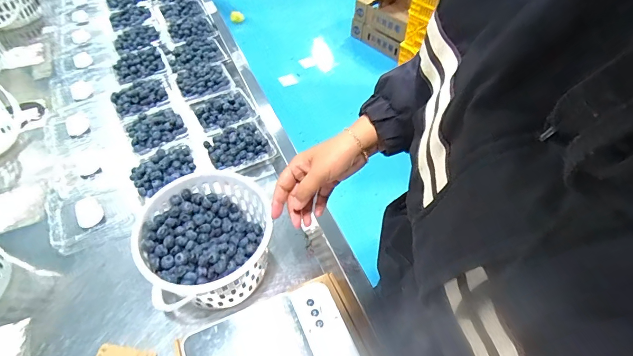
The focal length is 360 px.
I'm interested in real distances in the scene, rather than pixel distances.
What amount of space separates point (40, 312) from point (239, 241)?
0.306m

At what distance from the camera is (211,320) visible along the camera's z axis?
49.6 centimetres

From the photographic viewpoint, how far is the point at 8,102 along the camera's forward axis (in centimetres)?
78.4

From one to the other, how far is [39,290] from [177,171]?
0.270m

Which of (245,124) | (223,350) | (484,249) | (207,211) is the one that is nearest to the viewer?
(484,249)

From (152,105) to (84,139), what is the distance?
14.6cm

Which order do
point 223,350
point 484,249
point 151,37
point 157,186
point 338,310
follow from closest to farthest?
1. point 484,249
2. point 223,350
3. point 338,310
4. point 157,186
5. point 151,37

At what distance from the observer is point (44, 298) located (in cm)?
53.6

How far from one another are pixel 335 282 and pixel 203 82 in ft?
1.839

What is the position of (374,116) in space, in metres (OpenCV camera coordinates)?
(0.067, -0.071, 0.409)

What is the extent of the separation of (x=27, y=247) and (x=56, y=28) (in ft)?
3.228

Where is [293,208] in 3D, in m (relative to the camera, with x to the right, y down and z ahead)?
(-0.029, 0.039, 0.446)

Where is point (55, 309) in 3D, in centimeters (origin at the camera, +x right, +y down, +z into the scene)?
(-38.2, 19.2, 52.0)

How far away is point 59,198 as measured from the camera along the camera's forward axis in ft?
2.068

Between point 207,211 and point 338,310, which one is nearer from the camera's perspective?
point 338,310

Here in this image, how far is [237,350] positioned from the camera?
1.310 feet

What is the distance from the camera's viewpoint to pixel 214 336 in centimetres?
40.8

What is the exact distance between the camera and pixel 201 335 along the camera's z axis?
16.11 inches

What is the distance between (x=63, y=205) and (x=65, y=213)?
0.023 m

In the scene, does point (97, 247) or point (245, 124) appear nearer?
point (97, 247)

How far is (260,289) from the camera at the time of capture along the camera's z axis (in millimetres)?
522

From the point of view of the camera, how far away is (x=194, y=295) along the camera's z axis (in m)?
0.409
